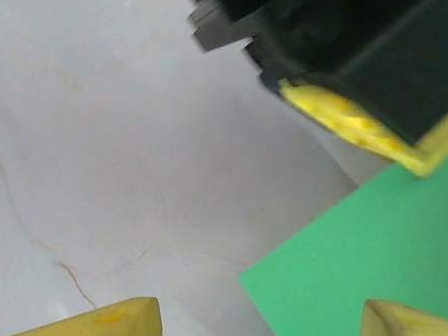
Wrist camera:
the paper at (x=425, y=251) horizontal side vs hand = Right.
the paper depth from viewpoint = 15 centimetres.
